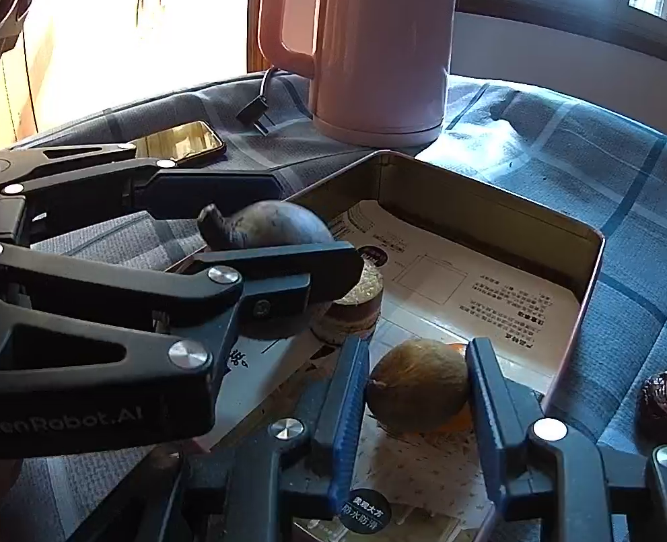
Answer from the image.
> Need depth of point (651, 237) from the camera. Report lengths in cm. Just the number.
24.9
> is point (544, 46) closer than 40 centimetres to the camera
no
> Tell me if point (186, 8) is nearer to the camera than 70 centimetres.
no
> Give me the range from the camera to point (630, 7). Report lengths in cm. Just the number.
90.5
> Need the closer of point (504, 51) and point (348, 17) to the camera.
point (348, 17)
> Range to point (515, 172), in cm? Just the number.
32.3
> Straight-line distance, point (651, 237) to point (515, 172), in cm? Just the number.
13.0
